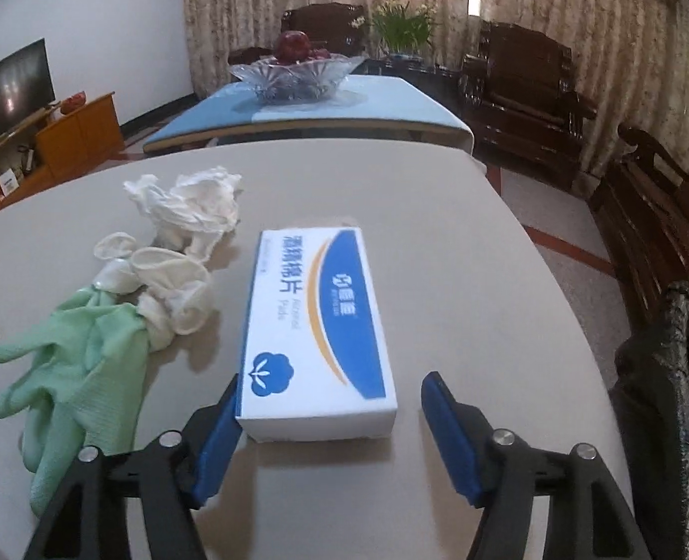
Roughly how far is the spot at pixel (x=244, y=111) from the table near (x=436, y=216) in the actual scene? Roughly 46.3 cm
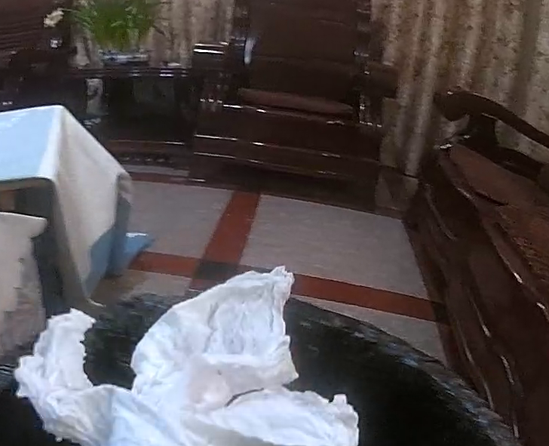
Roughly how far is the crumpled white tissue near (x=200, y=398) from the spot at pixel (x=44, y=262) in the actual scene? Roughly 62.1 cm
